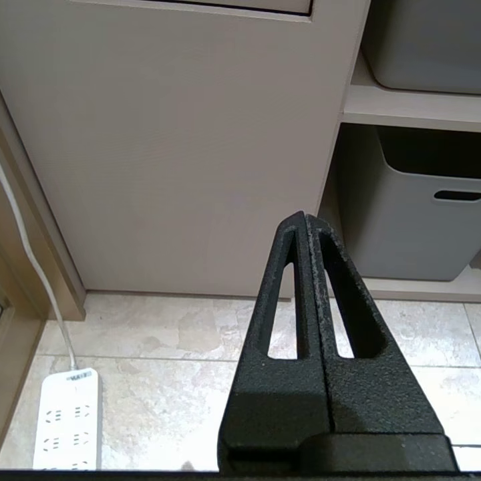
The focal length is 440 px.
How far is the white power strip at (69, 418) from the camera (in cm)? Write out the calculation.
Actual span ≈ 10.2 cm
Edges: (38, 417), (100, 420)
Apparent span = √((100 - 38)² + (420 - 417)²) = 62 px
Depth = focal length · actual span / apparent span = 440 · 10.2 / 62 = 72.4 cm
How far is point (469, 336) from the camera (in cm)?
89.1
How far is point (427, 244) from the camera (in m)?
0.809
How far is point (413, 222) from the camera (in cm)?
75.9
